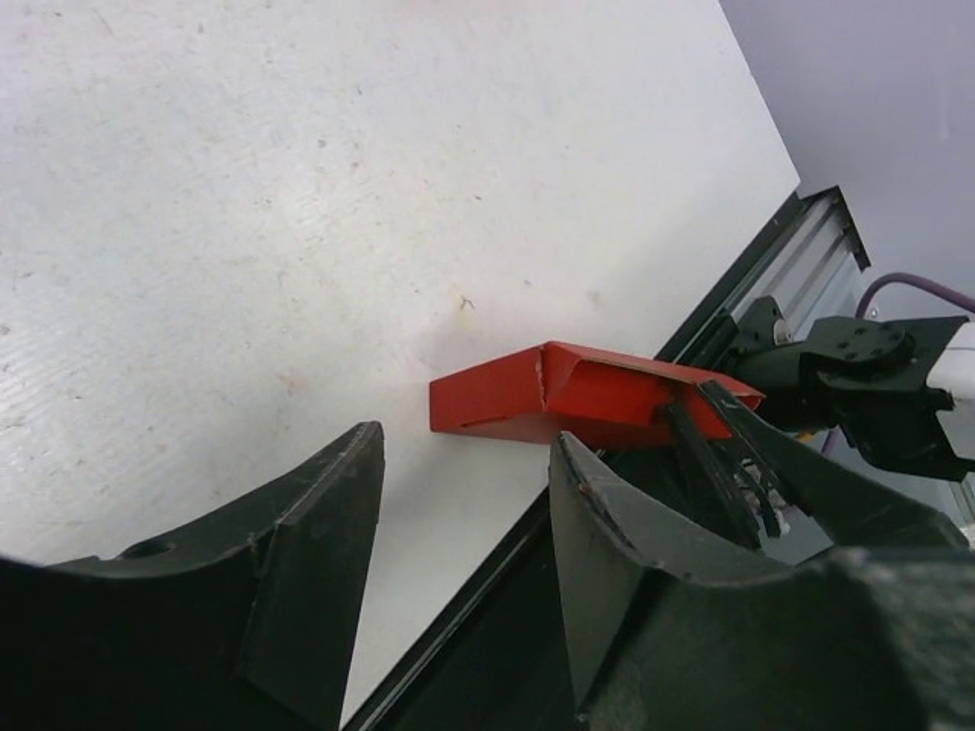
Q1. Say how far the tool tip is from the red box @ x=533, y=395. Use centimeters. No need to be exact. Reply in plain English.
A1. Measured at the fingertips, my distance to the red box @ x=533, y=395 is 9 centimetres.

